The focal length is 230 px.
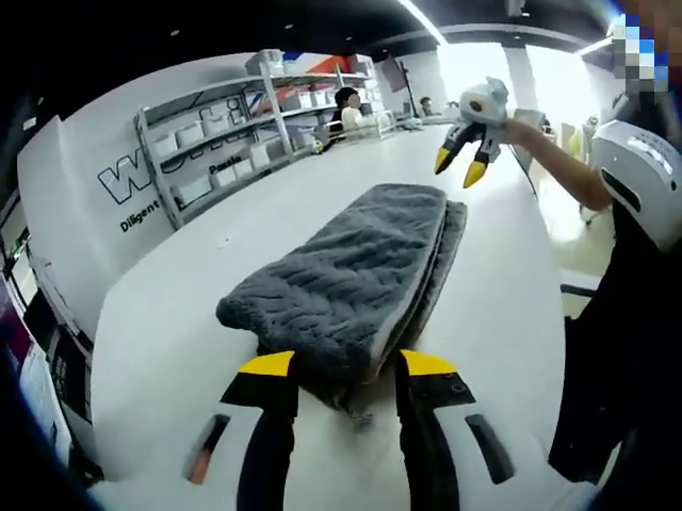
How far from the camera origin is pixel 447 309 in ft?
0.612

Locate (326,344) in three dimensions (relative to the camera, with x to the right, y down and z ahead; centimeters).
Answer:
(-1.2, 5.8, 13.7)

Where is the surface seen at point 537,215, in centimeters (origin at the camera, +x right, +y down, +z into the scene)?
(30.1, -6.2, 25.5)

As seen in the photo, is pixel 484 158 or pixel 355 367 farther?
pixel 484 158

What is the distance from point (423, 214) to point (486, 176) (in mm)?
277

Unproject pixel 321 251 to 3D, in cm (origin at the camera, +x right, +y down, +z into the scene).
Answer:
(-2.8, -0.3, 25.5)

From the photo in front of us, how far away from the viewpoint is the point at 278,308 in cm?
17.0

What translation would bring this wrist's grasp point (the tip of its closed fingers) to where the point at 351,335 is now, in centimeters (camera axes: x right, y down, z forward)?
(0.6, 0.1, 1.2)

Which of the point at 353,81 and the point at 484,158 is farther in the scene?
the point at 353,81

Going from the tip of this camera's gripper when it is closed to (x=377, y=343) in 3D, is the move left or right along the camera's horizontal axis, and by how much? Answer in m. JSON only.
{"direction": "right", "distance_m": 0.022}

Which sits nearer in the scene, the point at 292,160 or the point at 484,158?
the point at 484,158

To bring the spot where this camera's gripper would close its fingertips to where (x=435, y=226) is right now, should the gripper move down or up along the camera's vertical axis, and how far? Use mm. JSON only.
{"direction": "up", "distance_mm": 86}

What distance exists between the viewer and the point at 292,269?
21.0cm

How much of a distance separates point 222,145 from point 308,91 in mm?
2012

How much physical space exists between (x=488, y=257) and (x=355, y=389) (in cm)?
20.0

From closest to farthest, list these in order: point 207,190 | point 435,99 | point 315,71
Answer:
point 207,190 → point 315,71 → point 435,99

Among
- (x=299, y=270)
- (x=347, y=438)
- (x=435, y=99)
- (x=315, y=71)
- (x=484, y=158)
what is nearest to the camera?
(x=347, y=438)

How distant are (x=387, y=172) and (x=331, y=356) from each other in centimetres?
55.6

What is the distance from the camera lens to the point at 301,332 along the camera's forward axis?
0.149 metres

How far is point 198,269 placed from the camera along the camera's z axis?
0.401 meters

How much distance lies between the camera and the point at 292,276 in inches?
8.00

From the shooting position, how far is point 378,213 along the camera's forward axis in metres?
0.317

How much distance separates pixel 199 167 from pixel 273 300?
281.4 centimetres

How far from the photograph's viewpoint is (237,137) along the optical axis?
2464mm

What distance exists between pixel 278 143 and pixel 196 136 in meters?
1.174

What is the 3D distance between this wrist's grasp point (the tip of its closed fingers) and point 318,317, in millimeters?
40

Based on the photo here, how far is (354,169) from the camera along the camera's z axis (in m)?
0.707
